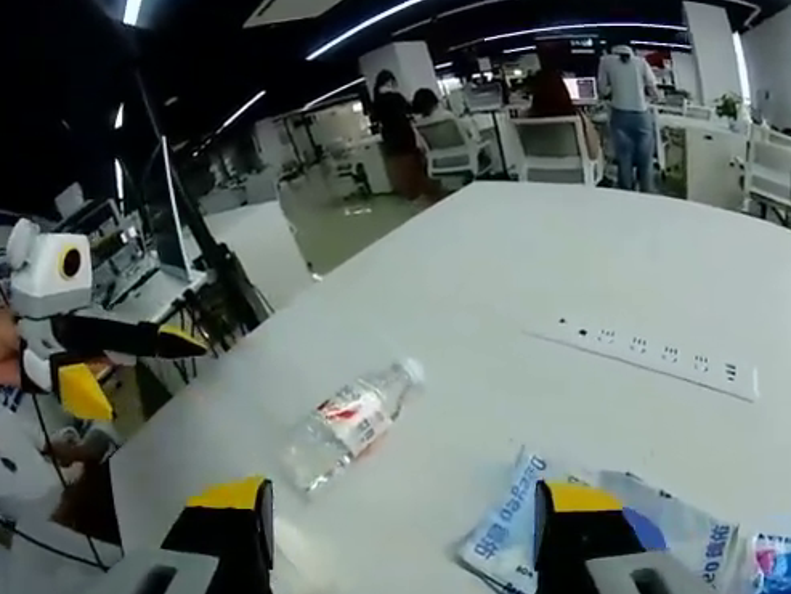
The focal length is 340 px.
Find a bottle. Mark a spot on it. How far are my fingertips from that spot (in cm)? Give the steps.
Where the fingertips would meet: at (425, 467), depth ≈ 12.8 cm
Bottle: at (348, 421), depth ≈ 29.7 cm
Ahead = object depth − fingertip depth = 29.7 − 12.8 = 16.9 cm
Right of the fingertips ≈ -5.5 cm
Down from the fingertips ≈ 2.8 cm
Total distance = √(ahead² + right² + down²) = √(16.9² + (-5.5)² + 2.8²) = 18.0 cm
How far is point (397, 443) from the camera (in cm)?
32.3
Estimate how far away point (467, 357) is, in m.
0.392
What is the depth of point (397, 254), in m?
0.681
